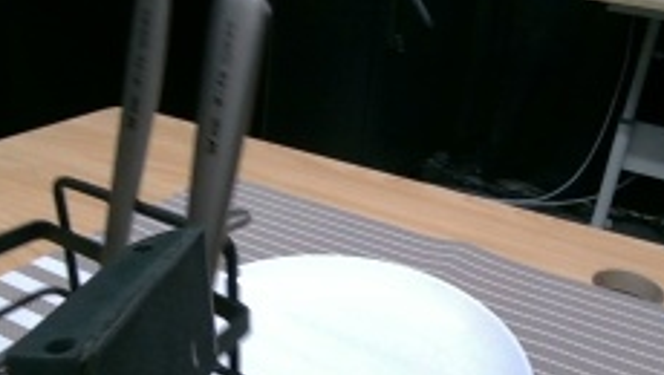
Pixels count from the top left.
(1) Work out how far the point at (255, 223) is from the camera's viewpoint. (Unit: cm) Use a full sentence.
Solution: The point at (255, 223) has a depth from the camera of 47.8 centimetres.
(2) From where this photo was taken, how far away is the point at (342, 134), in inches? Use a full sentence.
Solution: Looking through the camera, the point at (342, 134) is about 65.6 inches away.
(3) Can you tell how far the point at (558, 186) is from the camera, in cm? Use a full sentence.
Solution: The camera sees the point at (558, 186) at a depth of 203.0 centimetres.
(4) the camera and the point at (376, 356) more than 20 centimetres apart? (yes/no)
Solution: yes
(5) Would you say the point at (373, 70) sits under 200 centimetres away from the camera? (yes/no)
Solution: yes
